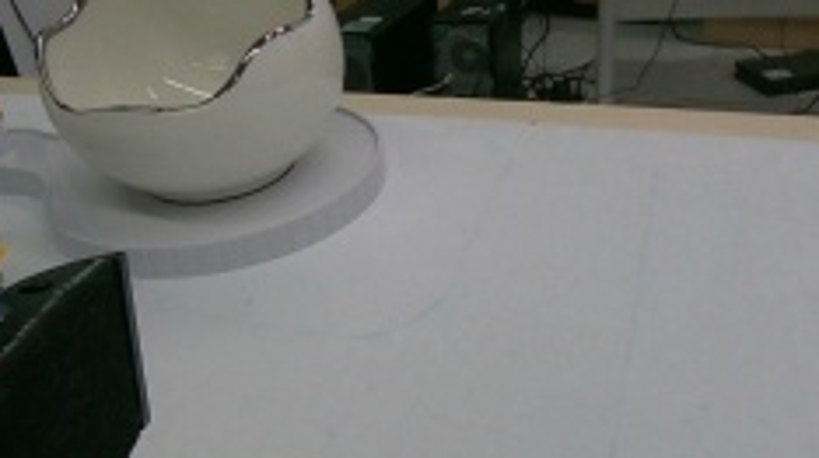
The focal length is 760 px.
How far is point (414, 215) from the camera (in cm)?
35.1
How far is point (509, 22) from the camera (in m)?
1.830
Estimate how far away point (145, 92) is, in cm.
37.6
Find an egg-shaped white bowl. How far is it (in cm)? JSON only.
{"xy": [190, 71], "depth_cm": 38.9}
